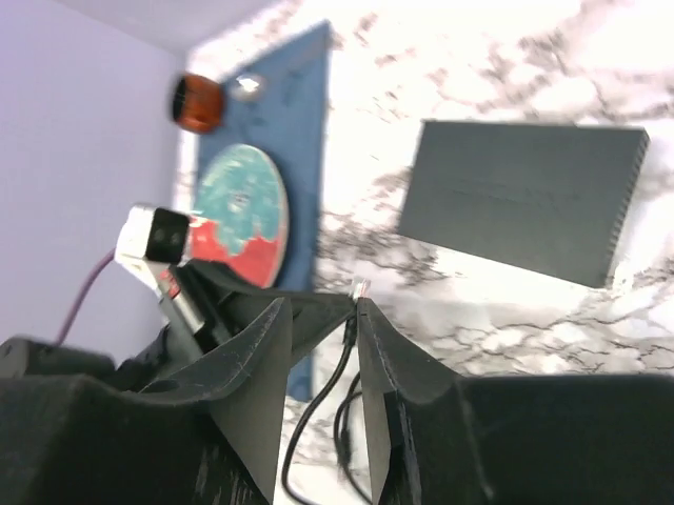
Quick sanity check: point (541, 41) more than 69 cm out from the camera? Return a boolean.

false

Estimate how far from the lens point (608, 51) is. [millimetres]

279 mm

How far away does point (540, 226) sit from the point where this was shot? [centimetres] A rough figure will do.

28 cm

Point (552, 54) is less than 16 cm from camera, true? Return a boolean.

false

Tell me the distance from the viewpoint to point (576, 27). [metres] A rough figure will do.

0.29 m

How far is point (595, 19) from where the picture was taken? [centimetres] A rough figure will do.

29 cm

